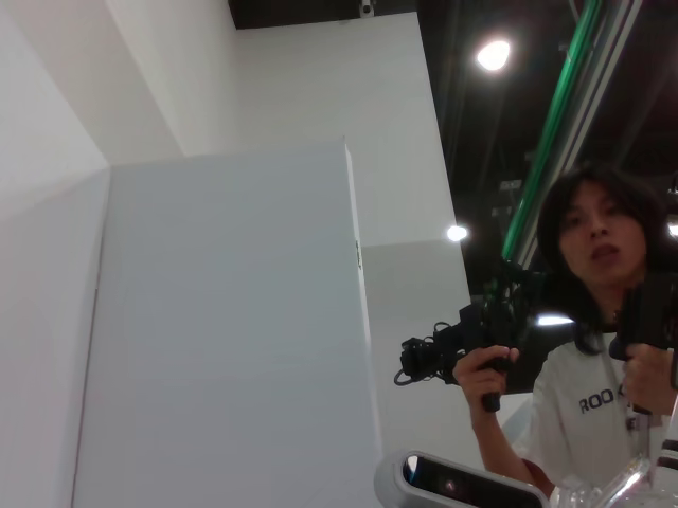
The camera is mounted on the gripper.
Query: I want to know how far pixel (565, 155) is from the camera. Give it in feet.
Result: 11.7 feet
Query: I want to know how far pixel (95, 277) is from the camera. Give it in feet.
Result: 3.1 feet
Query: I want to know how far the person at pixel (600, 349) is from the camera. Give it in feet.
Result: 3.3 feet
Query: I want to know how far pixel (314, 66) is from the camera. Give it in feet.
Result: 8.3 feet
